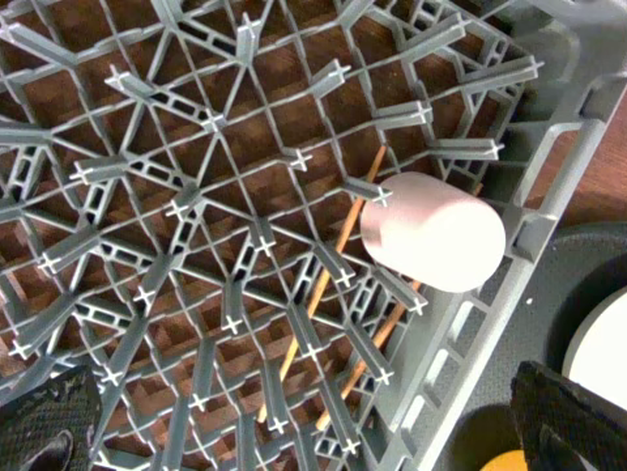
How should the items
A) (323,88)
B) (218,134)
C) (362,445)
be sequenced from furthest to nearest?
(362,445), (218,134), (323,88)

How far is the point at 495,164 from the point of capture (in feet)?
1.10

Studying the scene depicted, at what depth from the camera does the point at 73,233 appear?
0.992 feet

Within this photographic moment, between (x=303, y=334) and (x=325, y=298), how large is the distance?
4.0 centimetres

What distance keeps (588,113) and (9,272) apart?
0.41 m

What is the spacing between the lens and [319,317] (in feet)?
1.14

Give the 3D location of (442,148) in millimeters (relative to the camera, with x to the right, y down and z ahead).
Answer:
(98, -66, 323)

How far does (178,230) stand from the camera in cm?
31.2

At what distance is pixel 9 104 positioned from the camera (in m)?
0.28

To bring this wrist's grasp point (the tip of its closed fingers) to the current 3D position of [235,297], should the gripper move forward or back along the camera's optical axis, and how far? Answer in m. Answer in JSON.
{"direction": "forward", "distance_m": 0.199}

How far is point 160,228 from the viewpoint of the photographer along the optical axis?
1.037 feet

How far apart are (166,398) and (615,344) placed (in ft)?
1.40

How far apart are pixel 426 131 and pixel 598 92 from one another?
11.4cm

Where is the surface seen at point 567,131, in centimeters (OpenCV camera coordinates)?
(17.2, -7.0, 28.6)

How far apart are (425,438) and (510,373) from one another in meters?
0.16

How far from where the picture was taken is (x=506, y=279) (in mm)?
281

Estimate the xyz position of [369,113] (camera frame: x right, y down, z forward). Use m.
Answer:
(0.043, -0.095, 0.329)

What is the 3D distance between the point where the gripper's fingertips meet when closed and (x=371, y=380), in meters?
0.30

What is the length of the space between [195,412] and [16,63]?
0.955 feet

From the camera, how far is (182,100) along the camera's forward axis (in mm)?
295

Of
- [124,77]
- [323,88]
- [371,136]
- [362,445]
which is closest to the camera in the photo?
[124,77]

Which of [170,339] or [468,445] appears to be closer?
[170,339]

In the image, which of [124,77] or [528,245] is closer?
[124,77]

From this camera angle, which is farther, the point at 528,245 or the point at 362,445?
the point at 362,445

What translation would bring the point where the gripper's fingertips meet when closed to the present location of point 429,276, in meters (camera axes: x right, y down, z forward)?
(0.071, -0.009, 0.160)

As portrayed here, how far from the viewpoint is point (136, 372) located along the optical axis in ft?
1.09

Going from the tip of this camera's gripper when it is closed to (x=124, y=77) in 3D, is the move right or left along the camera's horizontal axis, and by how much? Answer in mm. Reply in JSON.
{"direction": "left", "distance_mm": 102}
